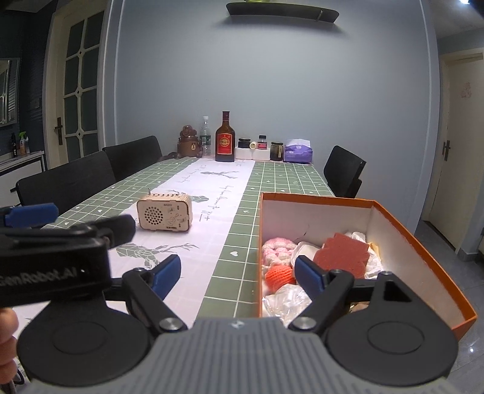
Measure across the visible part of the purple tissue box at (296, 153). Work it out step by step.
Actual size ≈ 14.7 cm
Opposite edges: (284, 152), (312, 155)
Apparent size = √((312 − 284)² + (155 − 152)²) = 28 px
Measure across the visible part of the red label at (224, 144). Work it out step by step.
Actual size ≈ 10.5 cm
Opposite edges: (224, 133), (224, 154)
Apparent size = 154 − 133 = 21 px
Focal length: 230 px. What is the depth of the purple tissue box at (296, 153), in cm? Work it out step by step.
Depth = focal length × actual size ÷ apparent size = 230 × 14.7 ÷ 28 = 120.8 cm
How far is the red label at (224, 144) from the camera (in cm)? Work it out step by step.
Depth = focal length × actual size ÷ apparent size = 230 × 10.5 ÷ 21 = 115.0 cm
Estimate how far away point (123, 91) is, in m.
1.212
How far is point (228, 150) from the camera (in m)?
1.100
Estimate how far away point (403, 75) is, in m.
0.926
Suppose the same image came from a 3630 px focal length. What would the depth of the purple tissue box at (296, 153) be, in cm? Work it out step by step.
Depth = focal length × actual size ÷ apparent size = 3630 × 14.7 ÷ 28 = 1905.8 cm
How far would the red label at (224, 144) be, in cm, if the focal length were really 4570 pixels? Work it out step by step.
Depth = focal length × actual size ÷ apparent size = 4570 × 10.5 ÷ 21 = 2285.0 cm
